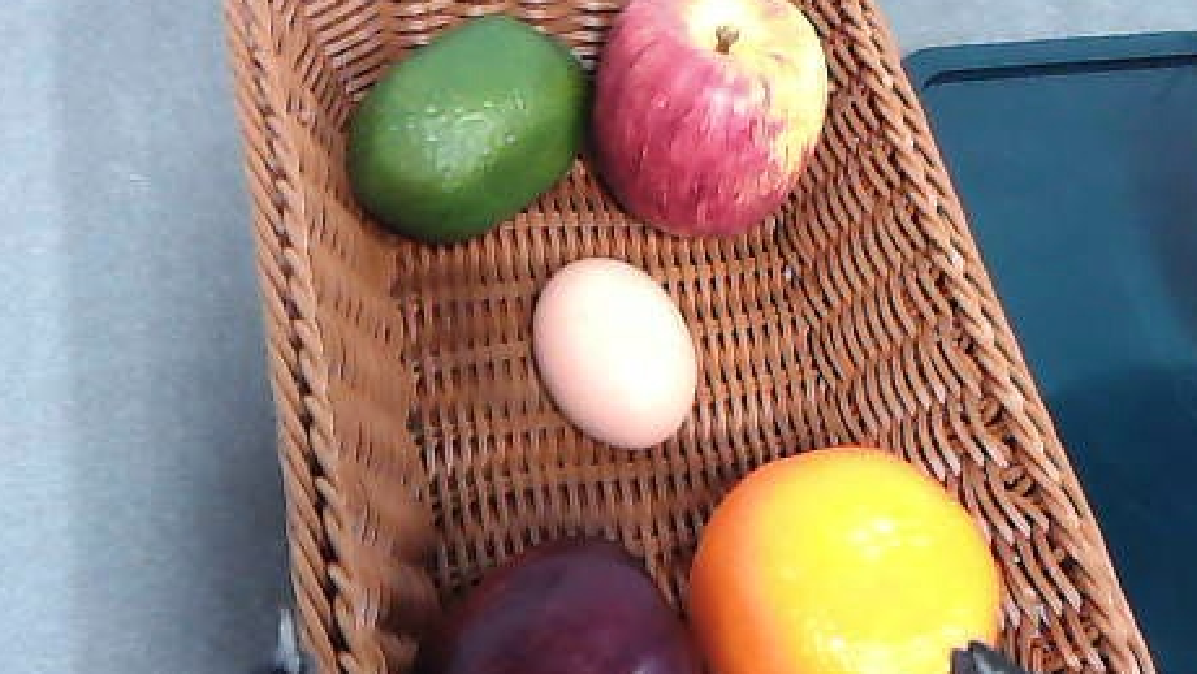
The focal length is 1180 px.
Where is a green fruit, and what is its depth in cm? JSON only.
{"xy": [472, 126], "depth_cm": 33.6}
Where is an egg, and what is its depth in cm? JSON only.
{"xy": [612, 337], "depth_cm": 32.6}
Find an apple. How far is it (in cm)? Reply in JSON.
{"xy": [709, 102], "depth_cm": 33.4}
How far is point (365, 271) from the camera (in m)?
0.35
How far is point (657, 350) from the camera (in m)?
0.33
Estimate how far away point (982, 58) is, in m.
0.46
